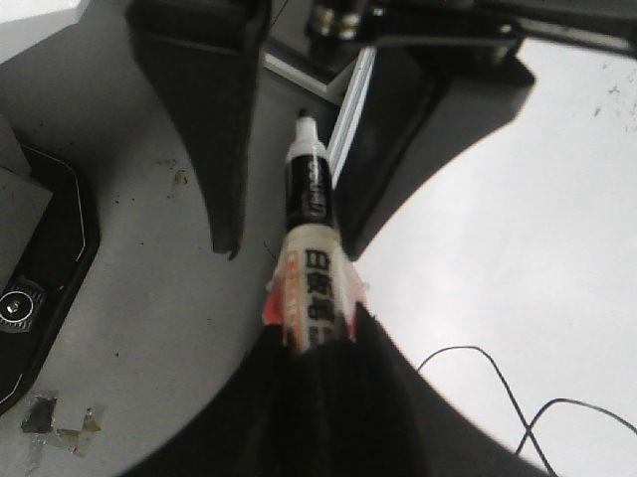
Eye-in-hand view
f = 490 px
1. What distance is the point at 173,141 from the camera at?
1100 millimeters.
2. distance camera the point at 613,244
313 millimeters.
3. In terms of distance to the camera, which is greater: the point at 127,213 or the point at 469,325?
The point at 127,213.
4. What distance is the point at 450,259 from the camera at?
372 millimeters.
5. How far is the point at 127,213 from the point at 173,141?
190 millimeters.
6. Using depth, how far is the point at 613,244 from the point at 469,325?
104 millimeters.
7. How far does the camera sit from the point at 610,97?
349 millimeters.
